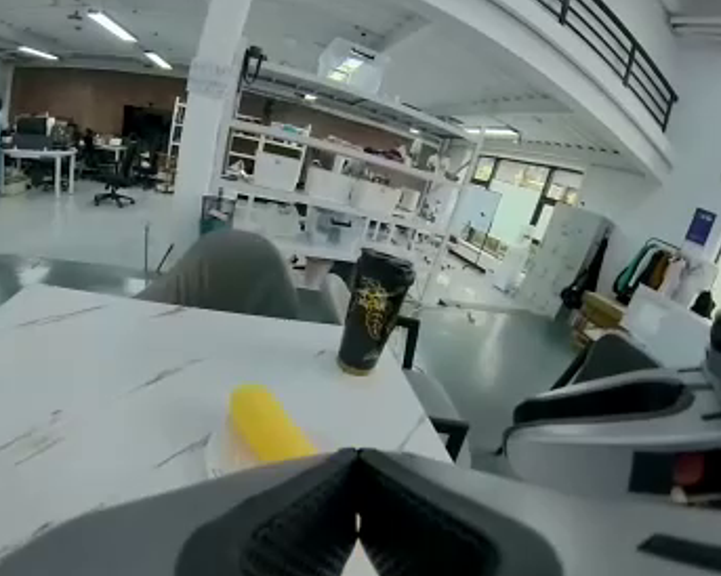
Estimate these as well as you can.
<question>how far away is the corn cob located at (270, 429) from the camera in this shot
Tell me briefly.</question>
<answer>About 29 cm from the camera.</answer>
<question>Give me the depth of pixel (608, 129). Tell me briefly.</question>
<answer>Its depth is about 264 cm.</answer>
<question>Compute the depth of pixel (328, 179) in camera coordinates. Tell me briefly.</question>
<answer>That's 230 cm.</answer>
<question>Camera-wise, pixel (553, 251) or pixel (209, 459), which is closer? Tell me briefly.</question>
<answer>Pixel (209, 459).</answer>
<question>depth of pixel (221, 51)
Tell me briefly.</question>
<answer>Depth: 159 cm.</answer>
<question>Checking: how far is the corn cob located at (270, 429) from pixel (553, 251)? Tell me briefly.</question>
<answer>Best guess: 503 cm.</answer>
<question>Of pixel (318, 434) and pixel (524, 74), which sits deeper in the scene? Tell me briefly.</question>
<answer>It would be pixel (524, 74).</answer>
